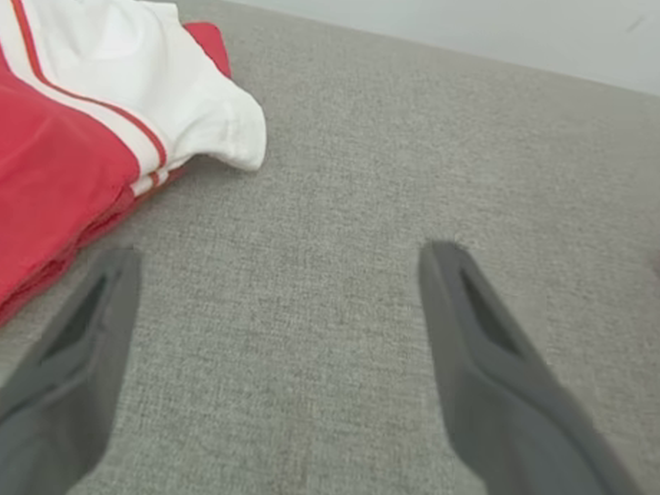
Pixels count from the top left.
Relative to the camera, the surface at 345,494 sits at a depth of 18.0 cm.
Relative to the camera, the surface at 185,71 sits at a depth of 27.3 cm.
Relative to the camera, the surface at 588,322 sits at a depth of 24.4 cm.
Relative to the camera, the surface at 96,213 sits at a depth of 19.4 cm.
